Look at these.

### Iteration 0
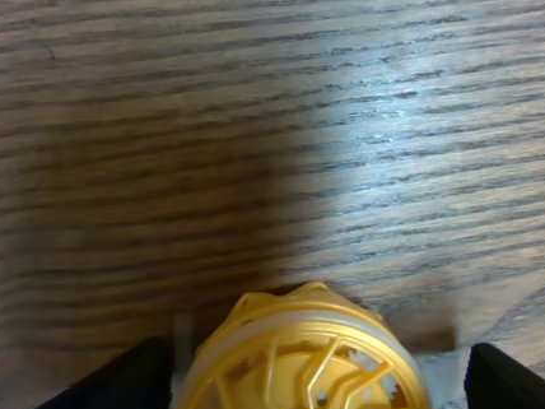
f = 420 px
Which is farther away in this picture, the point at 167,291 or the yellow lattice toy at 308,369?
the point at 167,291

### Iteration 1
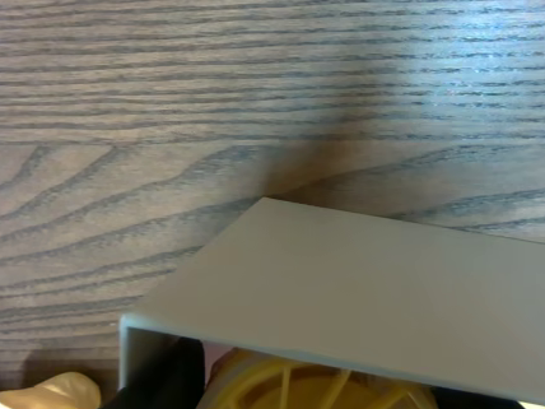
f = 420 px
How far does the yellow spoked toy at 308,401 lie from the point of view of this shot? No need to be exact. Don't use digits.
seventy-three millimetres

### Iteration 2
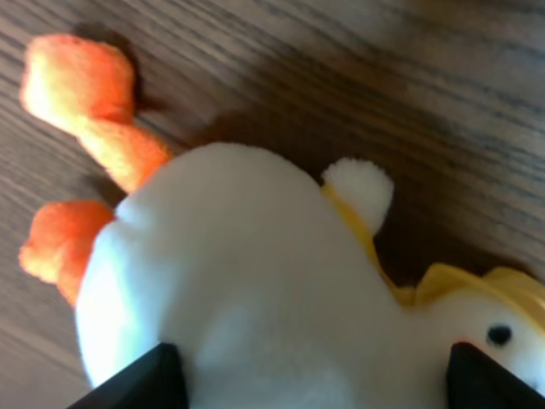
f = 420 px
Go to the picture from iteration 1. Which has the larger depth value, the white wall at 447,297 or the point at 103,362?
the point at 103,362
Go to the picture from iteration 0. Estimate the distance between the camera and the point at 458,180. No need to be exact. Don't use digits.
ninety-four millimetres

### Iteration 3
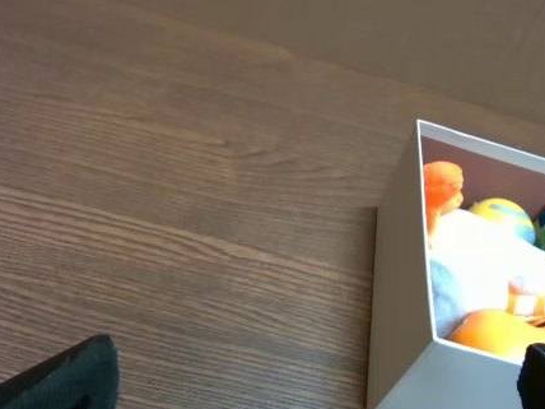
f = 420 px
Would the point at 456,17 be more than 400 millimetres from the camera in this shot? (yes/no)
yes
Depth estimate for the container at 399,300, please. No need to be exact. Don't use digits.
two hundred twenty-eight millimetres
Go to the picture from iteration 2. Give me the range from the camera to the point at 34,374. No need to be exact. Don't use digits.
two hundred sixty-two millimetres
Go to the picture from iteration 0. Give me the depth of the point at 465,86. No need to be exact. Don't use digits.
ninety-two millimetres
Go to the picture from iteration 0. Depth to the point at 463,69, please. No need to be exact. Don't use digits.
ninety-one millimetres
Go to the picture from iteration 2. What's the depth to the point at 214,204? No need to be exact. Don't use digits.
ninety-six millimetres
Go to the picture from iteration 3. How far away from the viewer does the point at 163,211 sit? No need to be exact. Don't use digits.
three hundred nineteen millimetres
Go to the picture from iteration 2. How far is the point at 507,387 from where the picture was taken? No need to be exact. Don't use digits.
sixty-five millimetres
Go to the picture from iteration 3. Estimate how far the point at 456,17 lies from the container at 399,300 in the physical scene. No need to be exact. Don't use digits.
four hundred forty-eight millimetres
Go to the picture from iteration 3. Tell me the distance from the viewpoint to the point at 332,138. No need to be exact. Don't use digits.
four hundred thirty-six millimetres
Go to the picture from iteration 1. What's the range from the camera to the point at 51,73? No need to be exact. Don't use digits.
one hundred seventy-two millimetres
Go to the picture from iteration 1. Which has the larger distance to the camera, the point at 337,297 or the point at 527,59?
the point at 527,59
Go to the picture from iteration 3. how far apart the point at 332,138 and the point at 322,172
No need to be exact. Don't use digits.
sixty-four millimetres
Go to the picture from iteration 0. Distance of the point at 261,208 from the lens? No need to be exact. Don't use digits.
ninety-seven millimetres
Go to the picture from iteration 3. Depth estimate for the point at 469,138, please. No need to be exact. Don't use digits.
three hundred millimetres
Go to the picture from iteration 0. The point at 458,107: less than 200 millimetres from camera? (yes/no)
yes
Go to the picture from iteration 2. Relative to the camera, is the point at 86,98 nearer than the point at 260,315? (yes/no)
no
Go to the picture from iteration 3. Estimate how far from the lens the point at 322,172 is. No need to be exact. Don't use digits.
three hundred eighty-nine millimetres
